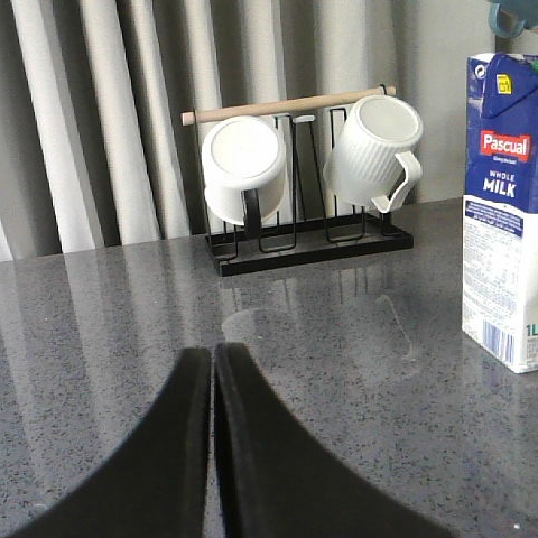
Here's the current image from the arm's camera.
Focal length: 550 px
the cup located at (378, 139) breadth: 9 cm
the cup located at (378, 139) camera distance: 55 cm
